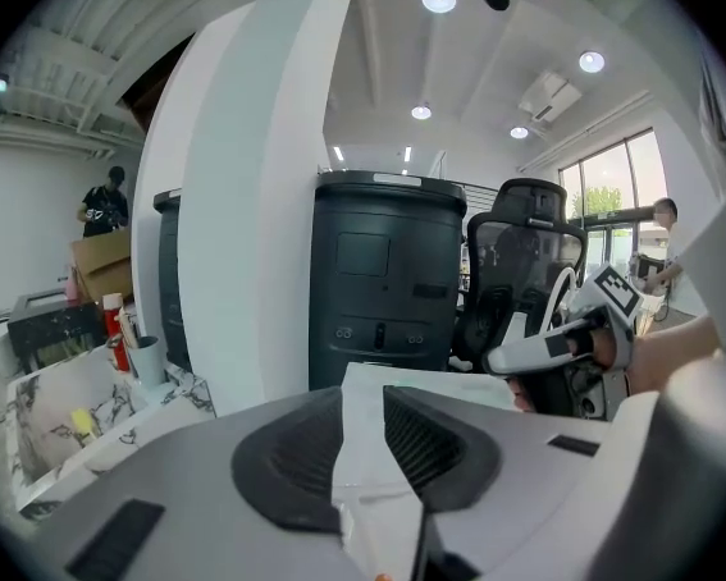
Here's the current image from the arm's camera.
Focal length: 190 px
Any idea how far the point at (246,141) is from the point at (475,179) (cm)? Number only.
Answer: 678
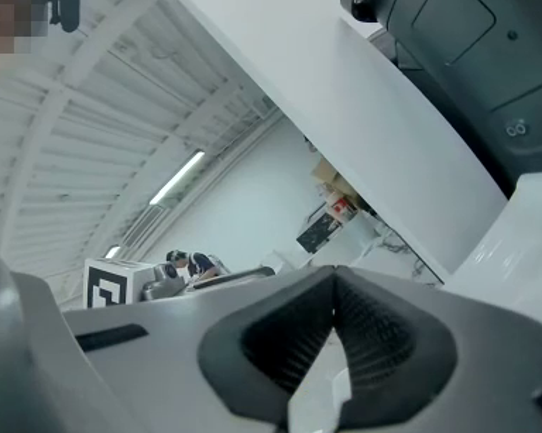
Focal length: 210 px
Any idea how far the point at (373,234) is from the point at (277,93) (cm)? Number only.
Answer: 52
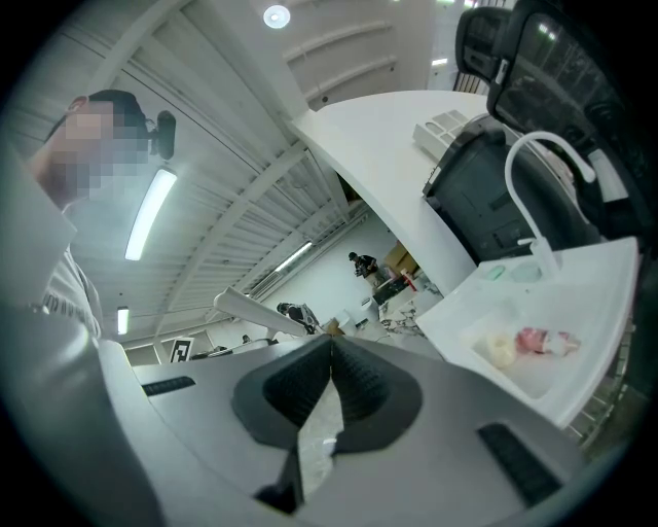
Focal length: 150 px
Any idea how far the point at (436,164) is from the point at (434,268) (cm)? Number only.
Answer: 169
